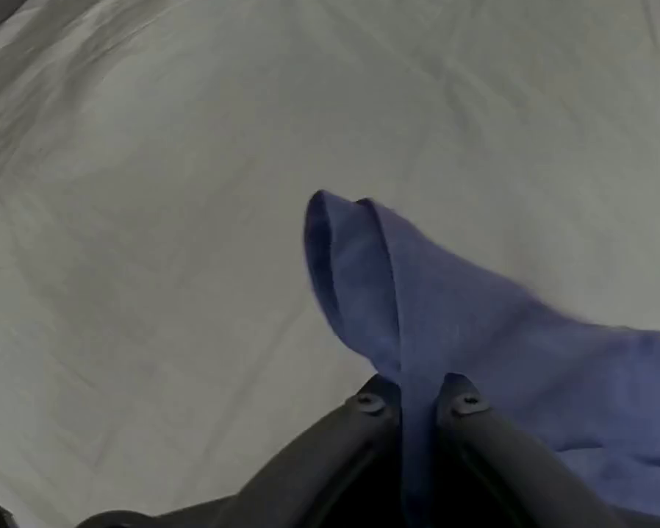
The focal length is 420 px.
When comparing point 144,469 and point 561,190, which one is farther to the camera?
point 561,190

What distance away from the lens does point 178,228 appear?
0.284m

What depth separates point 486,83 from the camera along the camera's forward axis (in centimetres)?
36.8

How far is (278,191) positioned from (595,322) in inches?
10.19

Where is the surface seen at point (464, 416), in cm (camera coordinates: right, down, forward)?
(2.8, 3.5, 8.6)

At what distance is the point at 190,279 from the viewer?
270 mm

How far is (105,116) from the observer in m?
0.320

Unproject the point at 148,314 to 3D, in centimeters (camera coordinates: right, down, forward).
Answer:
(-11.8, 3.5, 25.7)

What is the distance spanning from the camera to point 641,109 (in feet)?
1.255

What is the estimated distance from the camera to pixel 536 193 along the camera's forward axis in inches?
12.43

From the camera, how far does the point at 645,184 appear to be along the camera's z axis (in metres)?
0.332

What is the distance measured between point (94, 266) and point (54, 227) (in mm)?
52

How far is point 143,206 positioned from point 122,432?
154 mm

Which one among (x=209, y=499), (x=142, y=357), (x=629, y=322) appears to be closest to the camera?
(x=209, y=499)

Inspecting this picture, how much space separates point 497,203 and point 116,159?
30.7cm

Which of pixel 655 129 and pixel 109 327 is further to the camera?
pixel 655 129

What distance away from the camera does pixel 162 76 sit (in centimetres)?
34.2

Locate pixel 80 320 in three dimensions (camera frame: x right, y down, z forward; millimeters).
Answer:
(-167, 42, 251)

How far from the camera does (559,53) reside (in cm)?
40.8

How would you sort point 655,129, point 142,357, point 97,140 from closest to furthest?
1. point 142,357
2. point 97,140
3. point 655,129

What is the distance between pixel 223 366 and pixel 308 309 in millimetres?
65

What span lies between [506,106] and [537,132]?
4.0 centimetres

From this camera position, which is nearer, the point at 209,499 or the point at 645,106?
the point at 209,499
